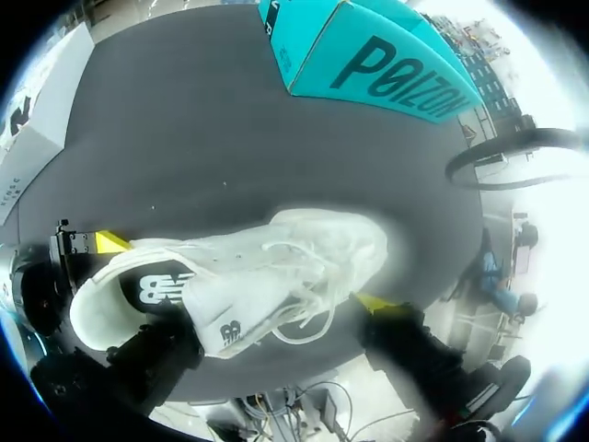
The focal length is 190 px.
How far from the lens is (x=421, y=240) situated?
282 millimetres

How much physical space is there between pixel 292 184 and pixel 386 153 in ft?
0.558

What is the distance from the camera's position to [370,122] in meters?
0.254

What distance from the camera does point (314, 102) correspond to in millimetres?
227

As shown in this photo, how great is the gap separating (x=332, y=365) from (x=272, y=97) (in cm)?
38.2

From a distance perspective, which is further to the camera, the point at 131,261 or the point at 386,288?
the point at 386,288

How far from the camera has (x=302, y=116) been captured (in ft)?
0.725

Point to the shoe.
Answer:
(275, 254)

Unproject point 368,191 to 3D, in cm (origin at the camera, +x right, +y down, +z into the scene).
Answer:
(10.9, -4.4, 24.6)

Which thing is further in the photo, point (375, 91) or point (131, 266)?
point (375, 91)

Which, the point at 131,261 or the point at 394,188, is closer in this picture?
the point at 131,261

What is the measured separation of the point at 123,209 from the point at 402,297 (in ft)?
1.354

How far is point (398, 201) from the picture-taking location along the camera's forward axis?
0.264 m

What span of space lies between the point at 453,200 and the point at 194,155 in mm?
510

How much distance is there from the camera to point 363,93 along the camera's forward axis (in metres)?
0.221

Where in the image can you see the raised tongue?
(225, 322)

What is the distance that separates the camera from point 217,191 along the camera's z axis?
190mm

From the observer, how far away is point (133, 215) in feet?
0.532

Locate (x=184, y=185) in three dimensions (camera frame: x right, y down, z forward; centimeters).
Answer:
(-10.9, -3.9, 18.0)
